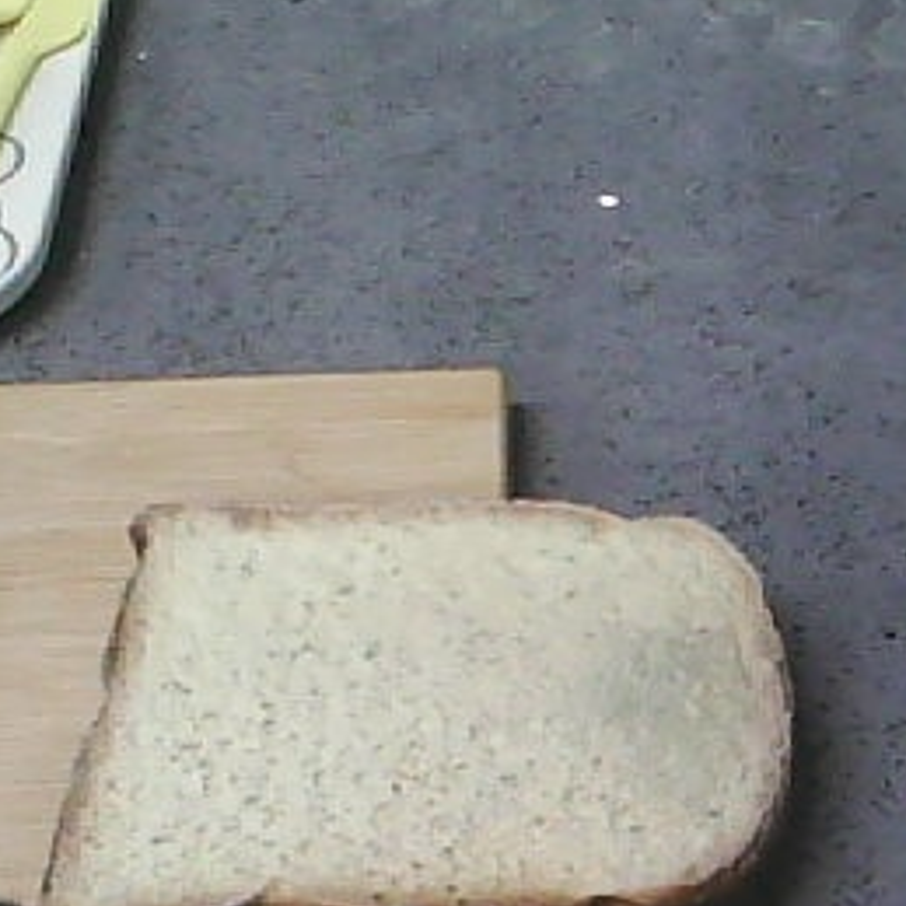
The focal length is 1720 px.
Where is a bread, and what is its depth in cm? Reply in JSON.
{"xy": [442, 736], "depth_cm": 33.1}
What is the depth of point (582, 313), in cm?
47.3
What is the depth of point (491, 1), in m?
0.60
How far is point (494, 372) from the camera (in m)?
0.43
